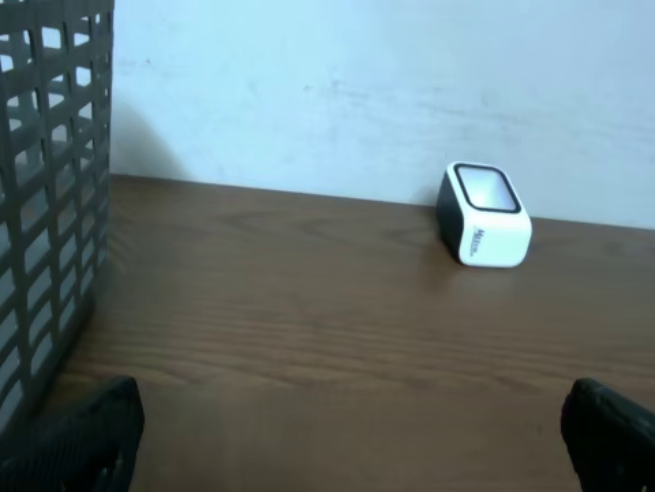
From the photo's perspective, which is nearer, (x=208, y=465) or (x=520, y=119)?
(x=208, y=465)

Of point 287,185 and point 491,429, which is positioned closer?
point 491,429

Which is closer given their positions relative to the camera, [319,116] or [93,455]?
[93,455]

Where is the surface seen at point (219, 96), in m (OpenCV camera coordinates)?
(-0.133, -0.185, 0.554)

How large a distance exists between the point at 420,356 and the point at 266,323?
0.437 feet

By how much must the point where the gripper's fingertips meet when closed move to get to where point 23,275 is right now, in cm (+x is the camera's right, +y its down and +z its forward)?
(-14.5, -2.0, 11.6)

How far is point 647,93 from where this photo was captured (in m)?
0.594

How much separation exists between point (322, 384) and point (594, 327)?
0.302 metres

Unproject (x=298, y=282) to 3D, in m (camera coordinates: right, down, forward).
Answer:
(-0.028, 0.035, 0.437)

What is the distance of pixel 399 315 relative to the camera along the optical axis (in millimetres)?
414

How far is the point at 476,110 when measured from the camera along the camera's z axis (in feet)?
1.926

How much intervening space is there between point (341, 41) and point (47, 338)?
44.4 cm

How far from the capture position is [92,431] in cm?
8.4

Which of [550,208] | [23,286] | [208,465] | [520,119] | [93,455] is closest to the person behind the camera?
[93,455]

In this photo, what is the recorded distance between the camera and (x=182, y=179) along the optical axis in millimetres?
603

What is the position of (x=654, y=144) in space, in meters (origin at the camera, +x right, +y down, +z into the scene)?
(0.489, -0.152, 0.633)

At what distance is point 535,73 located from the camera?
1.864 ft

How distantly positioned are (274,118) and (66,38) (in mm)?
366

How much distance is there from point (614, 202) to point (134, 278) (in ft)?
2.276

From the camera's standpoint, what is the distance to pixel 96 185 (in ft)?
0.993

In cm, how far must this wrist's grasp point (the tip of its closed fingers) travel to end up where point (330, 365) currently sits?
25.9

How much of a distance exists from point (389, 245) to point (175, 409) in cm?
31.2

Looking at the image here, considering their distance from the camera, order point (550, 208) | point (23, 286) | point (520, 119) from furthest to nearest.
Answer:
1. point (550, 208)
2. point (520, 119)
3. point (23, 286)

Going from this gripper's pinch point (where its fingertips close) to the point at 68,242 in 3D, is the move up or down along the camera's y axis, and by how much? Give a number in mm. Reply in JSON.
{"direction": "up", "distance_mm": 36}

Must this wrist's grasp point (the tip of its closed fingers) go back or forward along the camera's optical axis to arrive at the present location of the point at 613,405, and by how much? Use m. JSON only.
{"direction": "back", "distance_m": 0.019}

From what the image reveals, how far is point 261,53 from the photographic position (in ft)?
1.749

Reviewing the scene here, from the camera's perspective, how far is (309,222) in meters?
0.552
